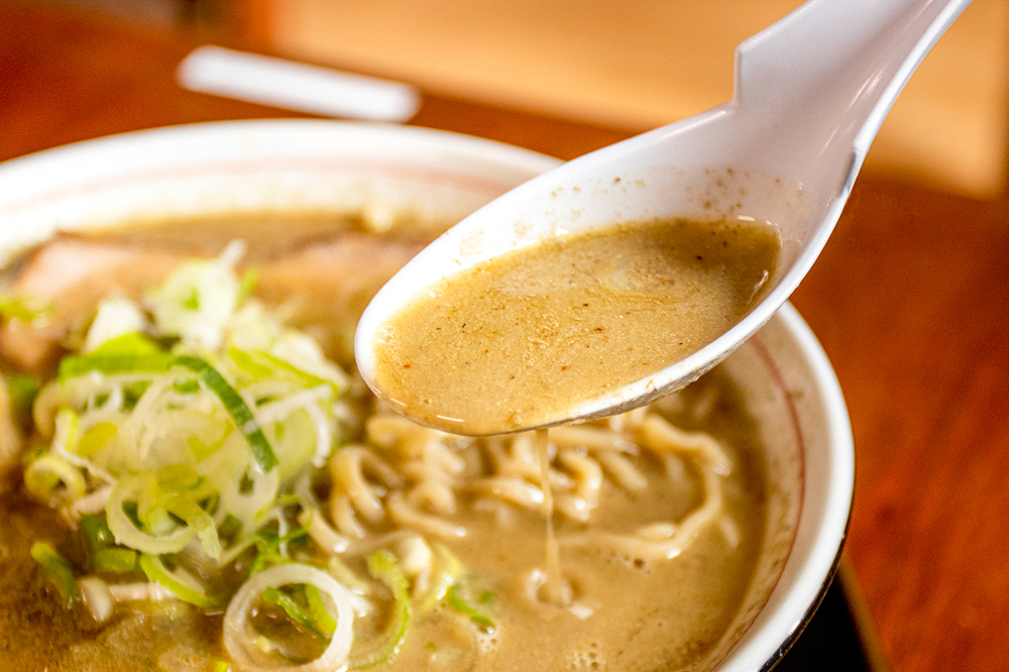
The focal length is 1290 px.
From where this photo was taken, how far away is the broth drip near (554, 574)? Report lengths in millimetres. That's 235 millimetres.
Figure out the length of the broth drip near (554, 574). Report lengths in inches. About 1.3 inches, I think.
